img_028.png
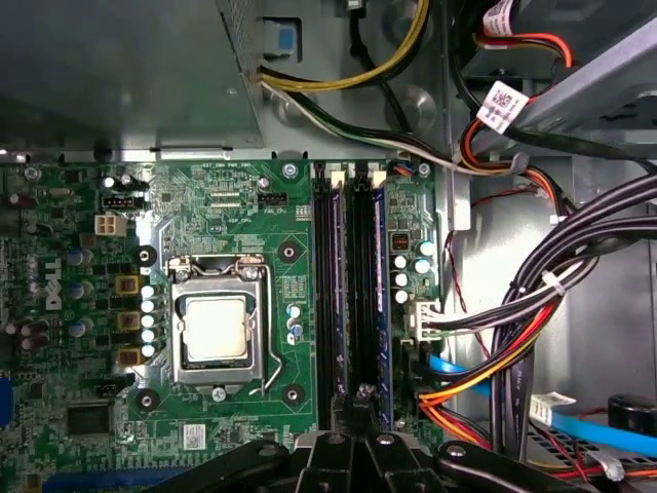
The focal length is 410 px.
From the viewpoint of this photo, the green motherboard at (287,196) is 216 mm away.
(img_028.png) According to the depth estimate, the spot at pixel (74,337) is 208 mm from the camera.
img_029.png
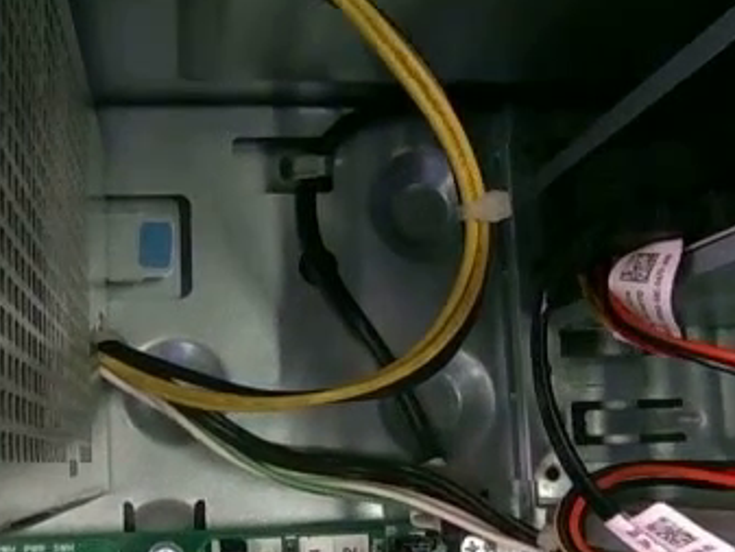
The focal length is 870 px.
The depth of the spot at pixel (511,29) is 198 mm.
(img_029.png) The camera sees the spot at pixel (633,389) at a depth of 229 mm.
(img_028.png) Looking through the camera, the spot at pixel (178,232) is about 213 mm away.
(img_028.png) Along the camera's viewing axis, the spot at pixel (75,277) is 208 mm out.
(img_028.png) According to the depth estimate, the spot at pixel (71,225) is 209 mm from the camera.
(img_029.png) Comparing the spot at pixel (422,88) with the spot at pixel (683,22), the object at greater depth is the spot at pixel (683,22).
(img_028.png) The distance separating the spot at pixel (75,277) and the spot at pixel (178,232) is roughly 57 mm.
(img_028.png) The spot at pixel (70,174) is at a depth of 209 mm.
